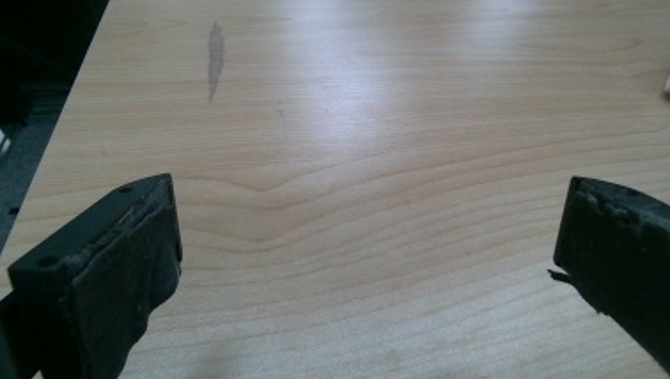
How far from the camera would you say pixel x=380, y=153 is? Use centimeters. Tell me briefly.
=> The range from the camera to pixel x=380, y=153 is 17.9 cm.
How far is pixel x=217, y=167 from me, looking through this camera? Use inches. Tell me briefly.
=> The camera is separated from pixel x=217, y=167 by 6.5 in.
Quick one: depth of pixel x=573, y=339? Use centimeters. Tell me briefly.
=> The range from the camera to pixel x=573, y=339 is 12.6 cm.
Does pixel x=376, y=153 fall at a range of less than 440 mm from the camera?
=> Yes.
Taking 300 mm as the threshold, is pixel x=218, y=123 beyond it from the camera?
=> No.
